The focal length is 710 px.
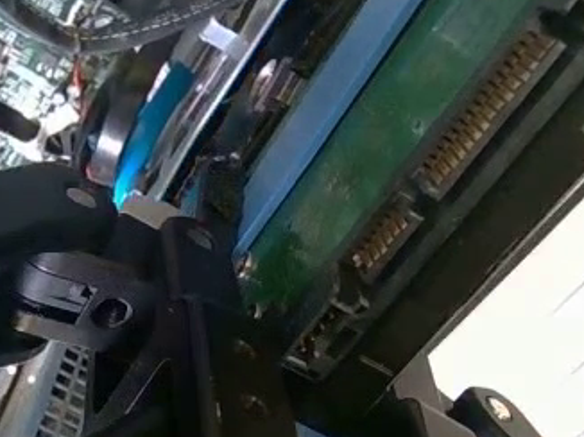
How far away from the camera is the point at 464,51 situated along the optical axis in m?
0.101

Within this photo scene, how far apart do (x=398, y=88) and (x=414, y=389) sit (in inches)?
1.87

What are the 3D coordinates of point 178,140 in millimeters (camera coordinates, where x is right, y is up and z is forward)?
(-30, 20, 187)

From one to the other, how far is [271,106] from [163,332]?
2.71 inches

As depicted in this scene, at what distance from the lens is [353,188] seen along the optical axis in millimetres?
111

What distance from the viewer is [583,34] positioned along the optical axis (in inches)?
3.55

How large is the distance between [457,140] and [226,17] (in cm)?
11.1

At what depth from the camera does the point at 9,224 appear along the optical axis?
0.091 meters

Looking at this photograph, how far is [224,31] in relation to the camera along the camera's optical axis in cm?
19.4

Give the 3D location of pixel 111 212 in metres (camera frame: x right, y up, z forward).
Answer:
(-0.028, 0.001, 0.108)

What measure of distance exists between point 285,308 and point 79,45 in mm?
80

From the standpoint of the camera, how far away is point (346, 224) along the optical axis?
0.356ft

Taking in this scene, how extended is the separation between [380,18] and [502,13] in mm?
29

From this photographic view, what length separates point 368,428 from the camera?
111 millimetres

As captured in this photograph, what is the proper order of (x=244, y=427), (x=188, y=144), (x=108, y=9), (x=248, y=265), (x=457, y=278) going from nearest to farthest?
1. (x=244, y=427)
2. (x=457, y=278)
3. (x=248, y=265)
4. (x=188, y=144)
5. (x=108, y=9)

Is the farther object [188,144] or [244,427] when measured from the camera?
[188,144]

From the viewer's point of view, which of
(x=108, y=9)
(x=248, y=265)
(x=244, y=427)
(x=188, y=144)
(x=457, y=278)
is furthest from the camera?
(x=108, y=9)

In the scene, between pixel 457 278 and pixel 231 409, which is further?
pixel 457 278

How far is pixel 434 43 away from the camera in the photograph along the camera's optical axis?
0.355 feet

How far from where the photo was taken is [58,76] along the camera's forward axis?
0.931ft

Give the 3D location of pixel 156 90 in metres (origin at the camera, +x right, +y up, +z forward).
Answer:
(-0.039, 0.037, 0.205)

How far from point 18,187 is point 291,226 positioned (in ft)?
0.150
